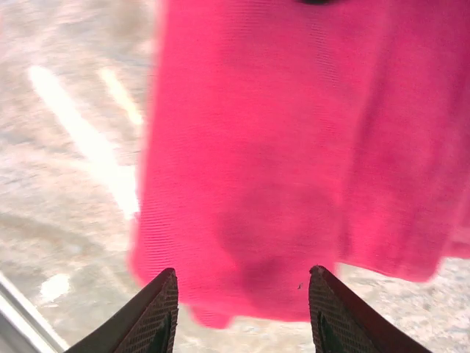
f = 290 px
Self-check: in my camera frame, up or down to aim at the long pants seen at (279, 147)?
Up
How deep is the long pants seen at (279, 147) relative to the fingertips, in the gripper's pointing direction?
Around 4.2 cm
